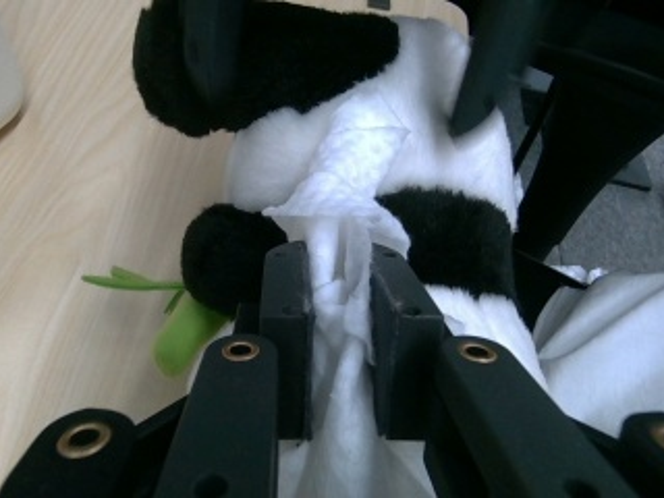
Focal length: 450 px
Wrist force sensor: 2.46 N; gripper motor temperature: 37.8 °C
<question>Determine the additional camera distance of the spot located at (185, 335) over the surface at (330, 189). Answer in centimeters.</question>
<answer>4.6 centimeters.</answer>
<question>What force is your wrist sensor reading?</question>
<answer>My wrist force sensor reads 2.46 N.</answer>
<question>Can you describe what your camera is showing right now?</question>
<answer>Your black gripper is holding a white, crumpled tissue-like sheet over a black-and-white plush toy with green parts, which is lying on a light wood surface.</answer>
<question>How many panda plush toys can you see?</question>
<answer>Just one</answer>
